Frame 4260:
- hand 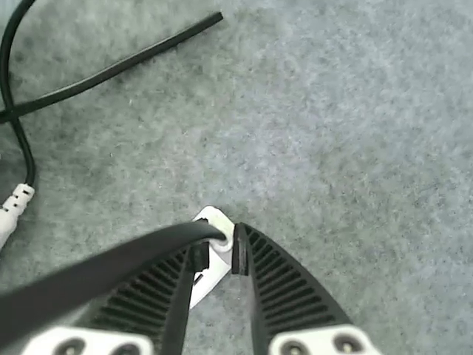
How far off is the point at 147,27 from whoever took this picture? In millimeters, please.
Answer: 209
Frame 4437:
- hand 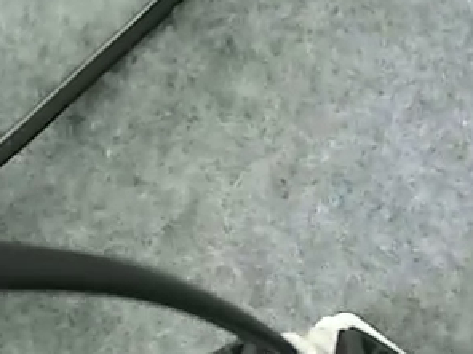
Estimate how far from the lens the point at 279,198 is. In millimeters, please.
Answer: 192
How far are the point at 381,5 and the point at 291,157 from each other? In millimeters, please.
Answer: 48
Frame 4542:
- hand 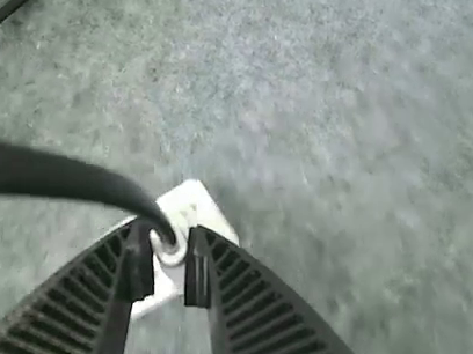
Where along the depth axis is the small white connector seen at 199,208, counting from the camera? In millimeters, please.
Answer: 189
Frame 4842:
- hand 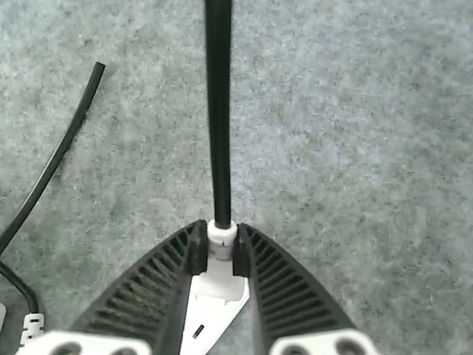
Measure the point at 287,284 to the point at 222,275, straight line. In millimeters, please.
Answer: 39
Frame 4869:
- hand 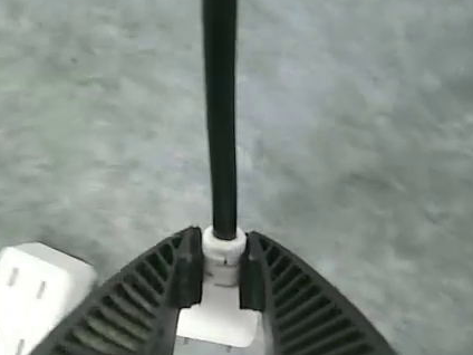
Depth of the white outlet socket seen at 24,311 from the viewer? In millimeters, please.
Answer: 190
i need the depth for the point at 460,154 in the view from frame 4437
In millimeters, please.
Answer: 185
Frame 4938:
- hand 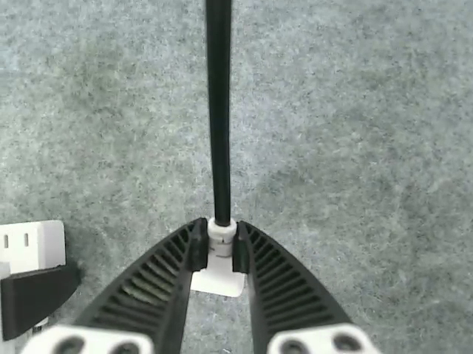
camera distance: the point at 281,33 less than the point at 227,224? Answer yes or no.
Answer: no
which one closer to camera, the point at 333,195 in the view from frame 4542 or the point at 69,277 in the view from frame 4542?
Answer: point at 69,277 in the view from frame 4542
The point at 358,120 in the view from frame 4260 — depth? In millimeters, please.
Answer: 224
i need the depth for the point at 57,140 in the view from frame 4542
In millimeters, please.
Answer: 208
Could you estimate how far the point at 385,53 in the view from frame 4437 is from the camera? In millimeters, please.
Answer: 195
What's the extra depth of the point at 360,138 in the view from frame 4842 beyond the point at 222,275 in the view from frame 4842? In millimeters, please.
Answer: 47
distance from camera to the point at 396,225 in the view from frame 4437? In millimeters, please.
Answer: 185
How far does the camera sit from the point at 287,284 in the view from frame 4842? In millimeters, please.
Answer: 98
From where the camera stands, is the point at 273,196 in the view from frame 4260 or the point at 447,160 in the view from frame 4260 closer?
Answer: point at 273,196 in the view from frame 4260
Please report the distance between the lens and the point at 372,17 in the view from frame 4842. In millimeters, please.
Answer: 190
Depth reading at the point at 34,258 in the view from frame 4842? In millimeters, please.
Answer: 193
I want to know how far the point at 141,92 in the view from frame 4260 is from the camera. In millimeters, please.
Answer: 200
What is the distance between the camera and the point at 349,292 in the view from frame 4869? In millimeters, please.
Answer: 195
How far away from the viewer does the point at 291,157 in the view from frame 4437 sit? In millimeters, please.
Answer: 194
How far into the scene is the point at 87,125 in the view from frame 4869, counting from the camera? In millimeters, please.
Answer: 210
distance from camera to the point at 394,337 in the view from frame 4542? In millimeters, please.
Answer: 214
